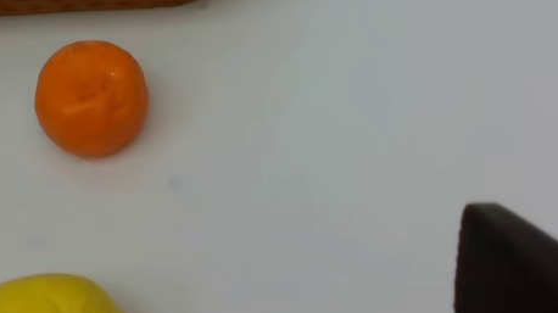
Q1. Hey, the place where the orange at pixel x=90, y=94 is: how would the lemon at pixel x=52, y=312 have to move to get there, in the camera's left/right, up/down and forward/back?
A1. 6 millimeters to the right / 96 millimeters up / 101 millimeters forward

Q2. Is the orange at pixel x=90, y=94 narrow enough for the fingers, given they open to 150 millimeters?
A2. yes

